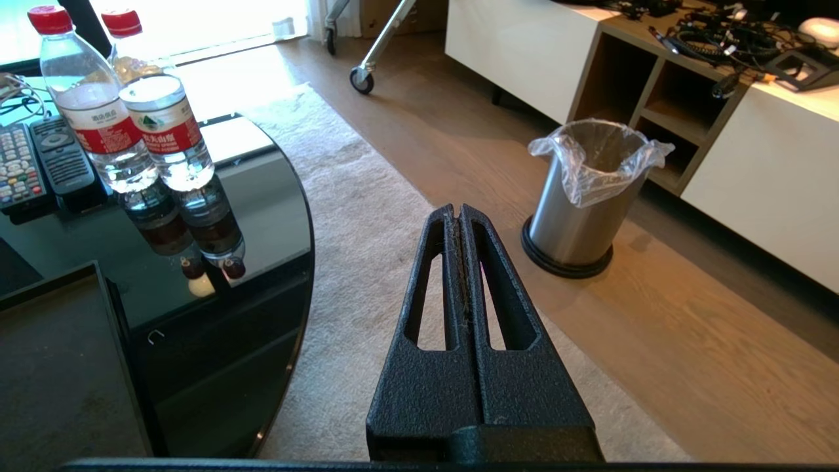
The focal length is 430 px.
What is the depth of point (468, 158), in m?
1.37
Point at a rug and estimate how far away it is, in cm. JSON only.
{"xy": [371, 210], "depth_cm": 117.6}
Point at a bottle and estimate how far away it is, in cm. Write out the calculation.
Pixel: (80, 77)
Endpoints: (60, 112), (119, 82)
Apparent size = sqrt((119 - 60)**2 + (112 - 82)**2) = 66 px
Physical size ~ 7.4 cm
Distance = focal length * physical size / apparent size = 430 * 7.4 / 66 = 48.2 cm
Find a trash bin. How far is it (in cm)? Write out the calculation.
Pixel: (604, 156)
Endpoints: (536, 262), (615, 123)
Apparent size = sqrt((615 - 536)**2 + (262 - 123)**2) = 160 px
Physical size ~ 36.3 cm
Distance = focal length * physical size / apparent size = 430 * 36.3 / 160 = 97.6 cm
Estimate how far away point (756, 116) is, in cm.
85.9
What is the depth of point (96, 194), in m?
0.54
